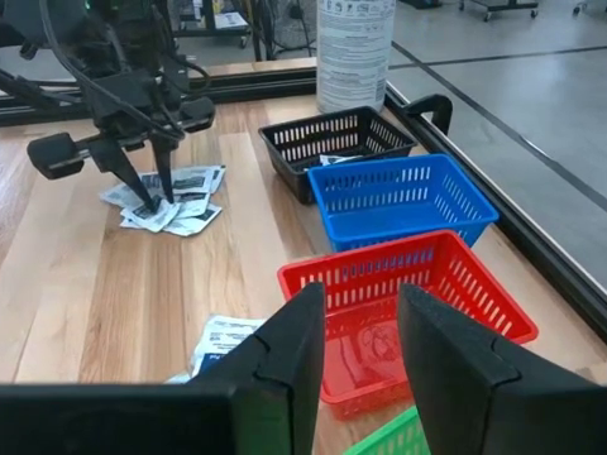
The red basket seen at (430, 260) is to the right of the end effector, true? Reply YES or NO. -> YES
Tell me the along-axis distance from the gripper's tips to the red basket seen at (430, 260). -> 22.2 cm
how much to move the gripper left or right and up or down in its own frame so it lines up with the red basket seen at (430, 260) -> 8.1 cm to the right / 9.4 cm down
